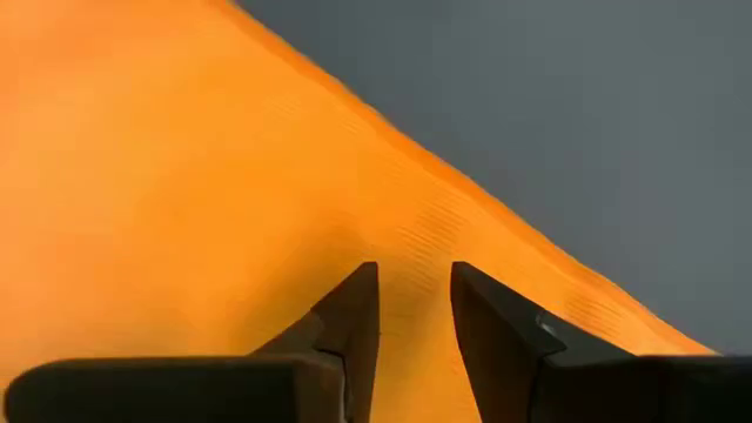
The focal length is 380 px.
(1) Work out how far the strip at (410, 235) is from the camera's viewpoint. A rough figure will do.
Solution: 13 cm
